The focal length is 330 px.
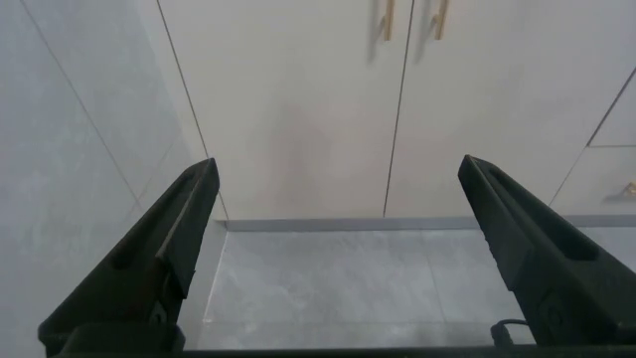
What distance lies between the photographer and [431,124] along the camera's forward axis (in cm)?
64.5

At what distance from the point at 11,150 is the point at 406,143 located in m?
0.616

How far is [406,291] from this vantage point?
803 millimetres

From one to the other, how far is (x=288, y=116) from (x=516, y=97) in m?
0.433

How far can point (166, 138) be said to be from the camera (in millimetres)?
615

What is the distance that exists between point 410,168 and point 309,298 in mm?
397

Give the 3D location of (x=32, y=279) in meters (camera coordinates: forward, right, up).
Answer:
(0.358, -0.321, -0.110)

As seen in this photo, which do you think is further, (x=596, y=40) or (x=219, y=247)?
(x=219, y=247)

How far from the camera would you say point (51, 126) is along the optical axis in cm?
38.8

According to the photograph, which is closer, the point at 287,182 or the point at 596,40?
the point at 596,40

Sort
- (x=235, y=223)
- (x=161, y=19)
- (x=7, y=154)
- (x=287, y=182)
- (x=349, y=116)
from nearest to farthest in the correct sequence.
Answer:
(x=7, y=154) → (x=161, y=19) → (x=349, y=116) → (x=287, y=182) → (x=235, y=223)

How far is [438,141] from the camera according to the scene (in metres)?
0.673

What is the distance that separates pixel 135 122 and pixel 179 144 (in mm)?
129

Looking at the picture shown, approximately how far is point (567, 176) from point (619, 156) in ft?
0.331

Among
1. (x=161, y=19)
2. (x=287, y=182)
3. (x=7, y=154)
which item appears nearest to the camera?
(x=7, y=154)

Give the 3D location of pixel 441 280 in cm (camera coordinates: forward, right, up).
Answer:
(82.3, 31.5, -25.1)

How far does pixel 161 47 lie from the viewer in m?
0.551

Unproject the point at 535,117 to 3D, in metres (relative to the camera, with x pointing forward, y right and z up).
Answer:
(0.635, 0.430, 0.128)

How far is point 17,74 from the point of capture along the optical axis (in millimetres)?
350

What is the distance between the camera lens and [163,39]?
0.542 metres

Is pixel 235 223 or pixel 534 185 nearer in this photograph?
pixel 534 185

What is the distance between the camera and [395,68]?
567 mm

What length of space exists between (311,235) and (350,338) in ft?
1.015
